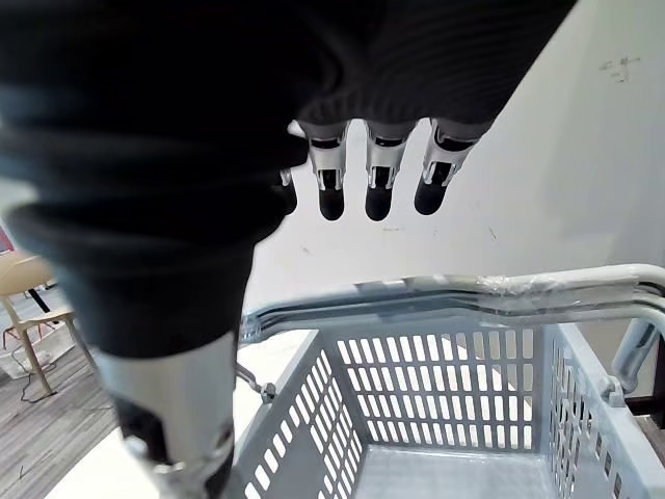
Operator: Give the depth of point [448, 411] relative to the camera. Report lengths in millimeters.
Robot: Looks like 388 mm.
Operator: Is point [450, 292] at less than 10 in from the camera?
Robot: Yes.
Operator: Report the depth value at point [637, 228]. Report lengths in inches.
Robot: Around 20.7 in.
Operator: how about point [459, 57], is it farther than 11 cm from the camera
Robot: No.
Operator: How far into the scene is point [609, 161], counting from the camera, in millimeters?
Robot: Point [609, 161] sits about 505 mm away.
